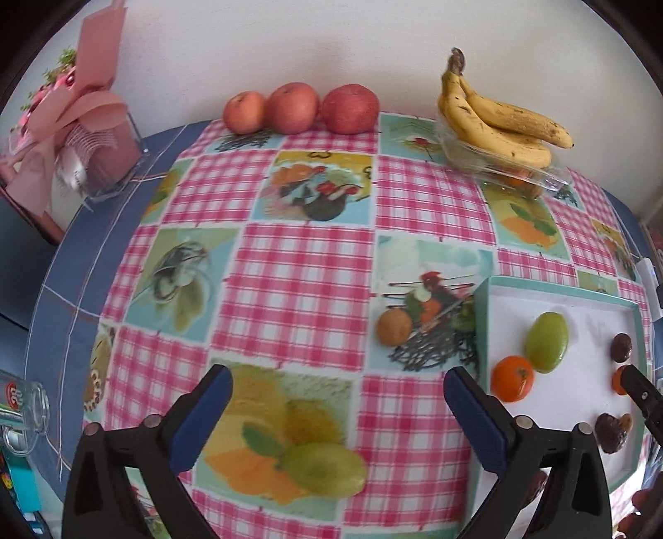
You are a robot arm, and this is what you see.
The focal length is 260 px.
pixel x=156, y=259 z-depth: 0.224 m
dist pixel x=147, y=320 to the table at pixel x=298, y=270: 0.159 m
3D distance between pixel x=296, y=486 and pixel x=429, y=155: 0.372 m
